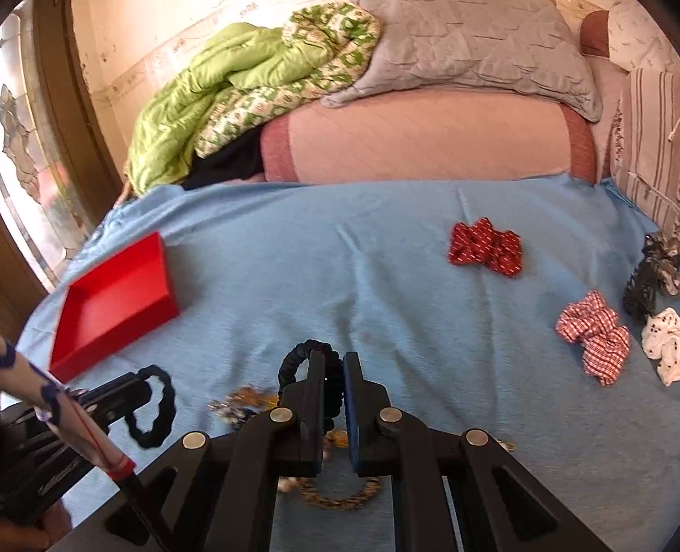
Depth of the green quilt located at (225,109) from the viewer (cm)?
58.5

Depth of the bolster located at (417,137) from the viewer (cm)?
49.4

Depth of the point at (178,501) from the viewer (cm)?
3.9

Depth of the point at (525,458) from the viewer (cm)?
13.3

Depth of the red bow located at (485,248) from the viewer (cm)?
26.7

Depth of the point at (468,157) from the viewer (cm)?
48.6

